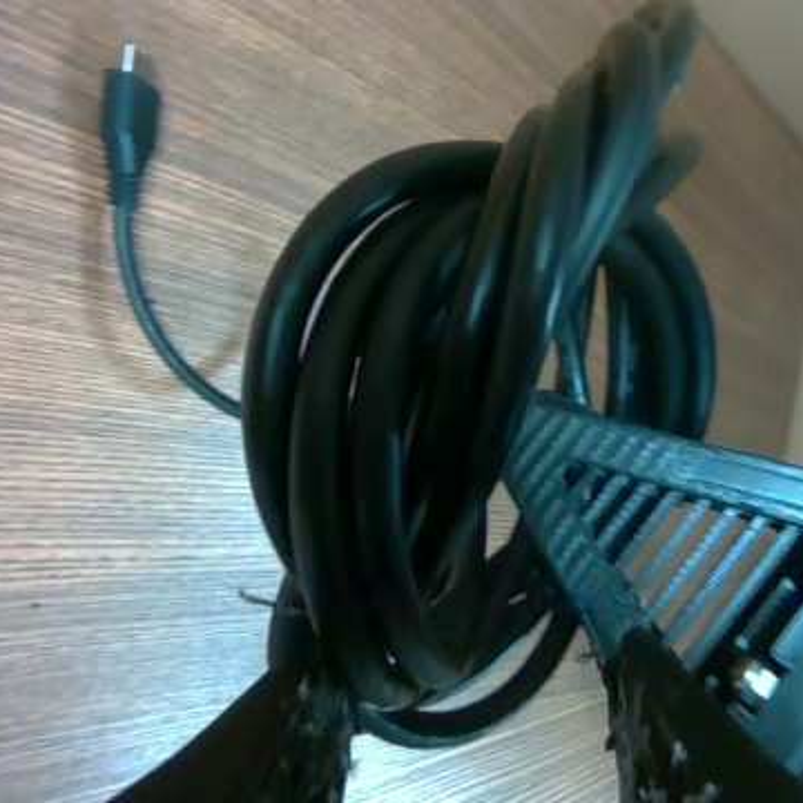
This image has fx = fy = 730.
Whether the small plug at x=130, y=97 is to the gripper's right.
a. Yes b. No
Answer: b
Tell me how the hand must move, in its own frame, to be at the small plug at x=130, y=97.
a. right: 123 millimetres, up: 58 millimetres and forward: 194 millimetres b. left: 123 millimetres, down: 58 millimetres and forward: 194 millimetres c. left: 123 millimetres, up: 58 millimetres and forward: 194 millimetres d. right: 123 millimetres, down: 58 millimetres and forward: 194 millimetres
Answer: c
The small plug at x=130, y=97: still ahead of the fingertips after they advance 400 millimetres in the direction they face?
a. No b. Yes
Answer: a
